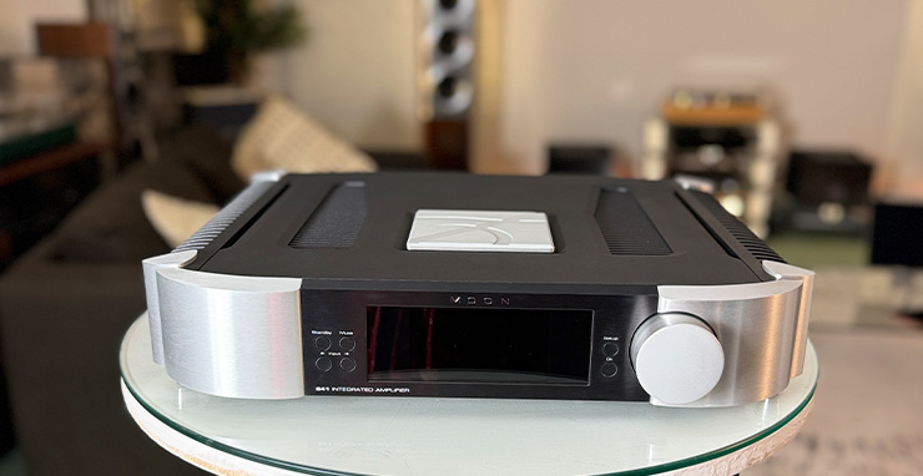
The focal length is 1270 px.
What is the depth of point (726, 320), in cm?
89.7
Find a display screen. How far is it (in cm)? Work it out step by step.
Location: (478, 344)
Opposite edges: (368, 344), (588, 347)
Span in the image = √((588 - 368)² + (347 - 344)²) = 220 px
Actual span ≈ 16.2 cm
Depth = focal length × actual span / span in the image = 1270 × 16.2 / 220 = 93.5 cm
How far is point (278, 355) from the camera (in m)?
0.908
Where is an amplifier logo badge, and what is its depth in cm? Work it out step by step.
Location: (480, 232)
Opposite edges: (410, 229), (550, 233)
Span in the image = √((550 - 410)² + (233 - 229)²) = 140 px
Actual span ≈ 10.9 cm
Depth = focal length × actual span / span in the image = 1270 × 10.9 / 140 = 98.9 cm
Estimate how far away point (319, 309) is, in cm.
90.1
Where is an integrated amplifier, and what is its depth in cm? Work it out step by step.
Location: (478, 292)
Opposite edges: (149, 287), (807, 297)
Span in the image = √((807 - 149)² + (297 - 287)²) = 658 px
Actual span ≈ 48.1 cm
Depth = focal length × actual span / span in the image = 1270 × 48.1 / 658 = 92.8 cm
